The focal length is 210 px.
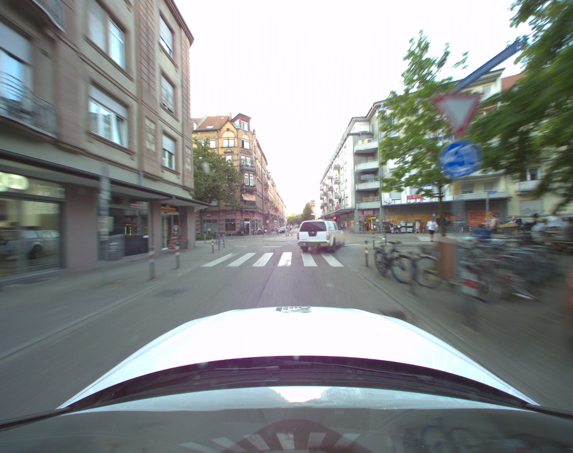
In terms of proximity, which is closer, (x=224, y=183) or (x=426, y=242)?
(x=426, y=242)

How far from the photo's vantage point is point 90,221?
778 cm

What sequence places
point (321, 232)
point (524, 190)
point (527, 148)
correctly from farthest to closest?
1. point (524, 190)
2. point (321, 232)
3. point (527, 148)

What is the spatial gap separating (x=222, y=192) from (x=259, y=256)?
25.7m

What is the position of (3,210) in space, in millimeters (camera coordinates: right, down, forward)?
(-10204, -528, 7631)

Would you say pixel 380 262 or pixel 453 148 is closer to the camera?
pixel 453 148

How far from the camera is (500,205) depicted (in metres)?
23.8

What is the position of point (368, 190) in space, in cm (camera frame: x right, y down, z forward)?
(1154, -510, 3155)

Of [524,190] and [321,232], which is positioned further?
[524,190]

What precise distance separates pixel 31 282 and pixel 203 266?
449 centimetres

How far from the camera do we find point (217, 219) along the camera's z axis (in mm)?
37668

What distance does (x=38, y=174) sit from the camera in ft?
19.6

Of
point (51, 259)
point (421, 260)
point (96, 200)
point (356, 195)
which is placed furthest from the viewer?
point (356, 195)

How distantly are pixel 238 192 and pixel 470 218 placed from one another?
3297 centimetres

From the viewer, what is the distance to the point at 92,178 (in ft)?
22.4

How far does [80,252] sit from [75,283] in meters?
2.26

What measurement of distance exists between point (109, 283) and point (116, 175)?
5.67 metres

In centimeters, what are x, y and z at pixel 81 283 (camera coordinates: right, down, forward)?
(-562, 154, 577)

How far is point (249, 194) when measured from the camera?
126 ft

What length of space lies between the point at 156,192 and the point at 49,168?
14.4 feet

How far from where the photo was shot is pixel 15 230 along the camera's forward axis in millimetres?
6261

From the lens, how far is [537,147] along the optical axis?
632cm

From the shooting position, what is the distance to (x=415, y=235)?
22339 millimetres
